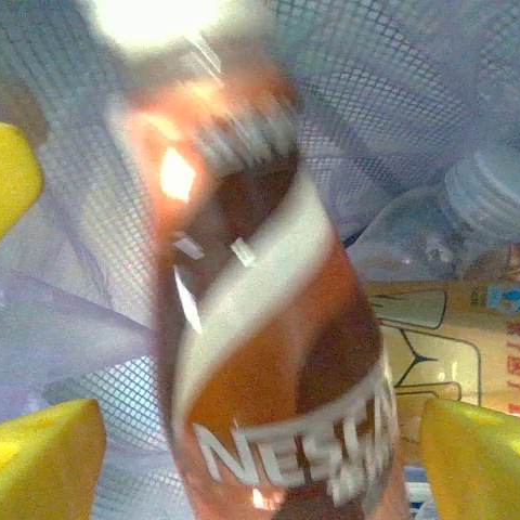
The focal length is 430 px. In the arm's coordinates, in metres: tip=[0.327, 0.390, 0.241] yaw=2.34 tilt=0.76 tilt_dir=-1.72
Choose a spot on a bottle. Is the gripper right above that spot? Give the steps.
Bottle: at (276, 389)
Spot straight below the gripper: (261, 421)
Gap right in the picture ≈ 0.011 m
Gap up in the picture ≈ 0.010 m
Picture right, in the arm's axes = (cos(yaw), sin(yaw)) = (cos(2.34), sin(2.34)) = (-0.696, 0.718)
Picture up, in the arm's axes = (-sin(yaw), cos(yaw)) = (-0.718, -0.696)
Move = gap right × picture right + gap up × picture up = 0.011 × (-0.696, 0.718) + 0.010 × (-0.718, -0.696) = (-0.015, 0.001) m
Target = tip + move = (0.327, 0.390) + (-0.015, 0.001) = (0.312, 0.391) m
Distance to move = √((-0.015)² + 0.001²) = 0.015 m
Lined up (within 0.02 m)? 0.015 < 0.02, so yes
